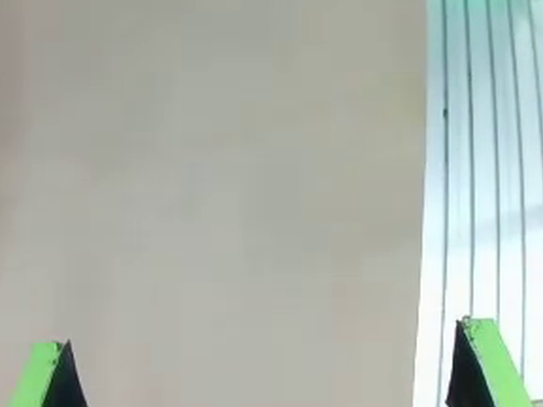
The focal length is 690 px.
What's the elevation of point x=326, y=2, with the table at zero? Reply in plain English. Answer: Its height is 0.0 cm.
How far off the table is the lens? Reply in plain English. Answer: The camera is at 47.2 cm.
